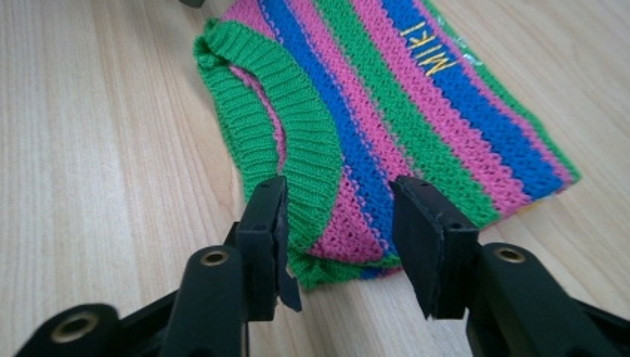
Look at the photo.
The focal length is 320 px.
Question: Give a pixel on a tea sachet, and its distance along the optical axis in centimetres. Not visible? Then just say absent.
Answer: absent

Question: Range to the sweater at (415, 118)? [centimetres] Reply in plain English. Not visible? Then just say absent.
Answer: It's 15.1 centimeters away.

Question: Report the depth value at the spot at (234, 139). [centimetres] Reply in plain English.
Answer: About 14.7 centimeters from the camera.

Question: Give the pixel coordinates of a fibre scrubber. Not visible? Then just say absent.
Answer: absent

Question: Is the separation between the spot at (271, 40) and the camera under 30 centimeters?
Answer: yes

